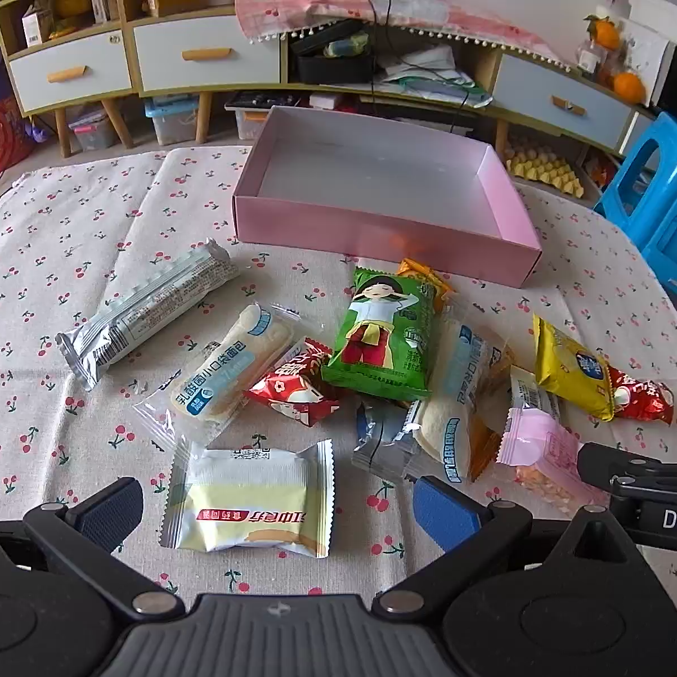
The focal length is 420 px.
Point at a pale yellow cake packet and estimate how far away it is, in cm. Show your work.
Location: (249, 498)
Endpoints: (169, 490), (333, 499)
Size in pixels = √((333 − 169)² + (499 − 490)²) = 164 px
Real size ≈ 8.8 cm
Depth = focal length × real size / size in pixels = 420 × 8.8 / 164 = 22.5 cm
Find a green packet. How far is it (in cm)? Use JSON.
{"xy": [385, 338], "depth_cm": 20.4}
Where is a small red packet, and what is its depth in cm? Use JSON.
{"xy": [295, 386], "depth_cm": 21.7}
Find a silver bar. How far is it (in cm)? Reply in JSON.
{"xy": [148, 313], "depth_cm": 26.3}
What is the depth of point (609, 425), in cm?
24.6
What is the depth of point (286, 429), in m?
0.245
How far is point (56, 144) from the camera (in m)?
1.098
